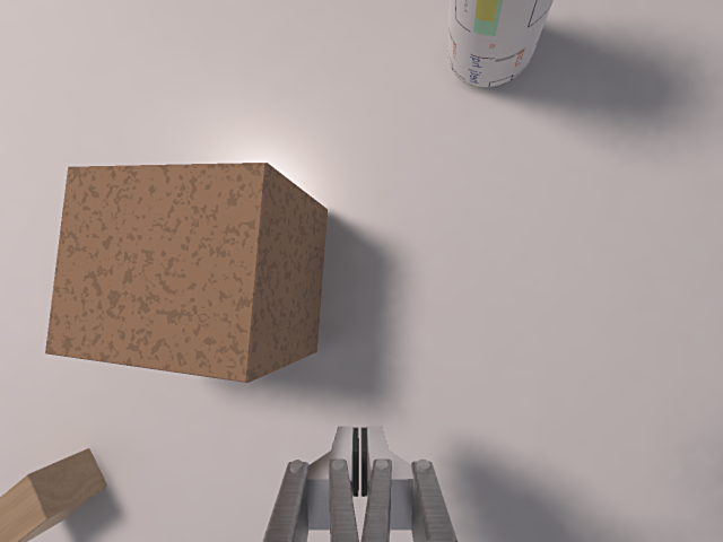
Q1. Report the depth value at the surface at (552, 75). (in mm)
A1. Somewhere near 215 mm.

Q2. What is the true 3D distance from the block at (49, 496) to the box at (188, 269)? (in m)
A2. Somewhere around 0.217 m.

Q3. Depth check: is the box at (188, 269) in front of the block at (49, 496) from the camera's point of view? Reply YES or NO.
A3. YES

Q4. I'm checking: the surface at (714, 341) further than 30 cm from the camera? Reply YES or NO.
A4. NO

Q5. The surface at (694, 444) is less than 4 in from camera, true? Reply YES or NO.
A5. NO

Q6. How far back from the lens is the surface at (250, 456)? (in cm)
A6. The camera is 24.3 cm from the surface at (250, 456).

